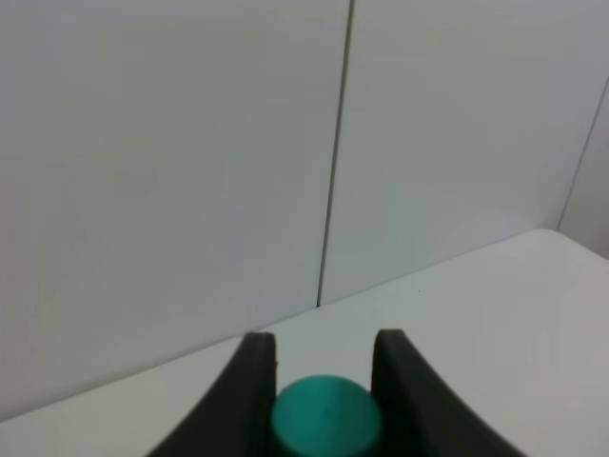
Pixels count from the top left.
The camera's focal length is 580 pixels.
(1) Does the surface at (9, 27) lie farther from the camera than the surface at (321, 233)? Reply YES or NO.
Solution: NO
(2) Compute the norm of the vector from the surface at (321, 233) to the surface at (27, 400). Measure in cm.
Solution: 28.0
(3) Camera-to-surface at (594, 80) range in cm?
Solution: 67.3
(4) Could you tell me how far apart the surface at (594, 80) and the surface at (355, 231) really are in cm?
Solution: 34.8
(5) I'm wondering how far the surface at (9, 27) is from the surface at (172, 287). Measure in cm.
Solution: 23.2
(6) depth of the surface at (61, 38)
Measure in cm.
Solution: 32.8
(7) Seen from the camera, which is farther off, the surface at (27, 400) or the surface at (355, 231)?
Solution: surface at (355, 231)
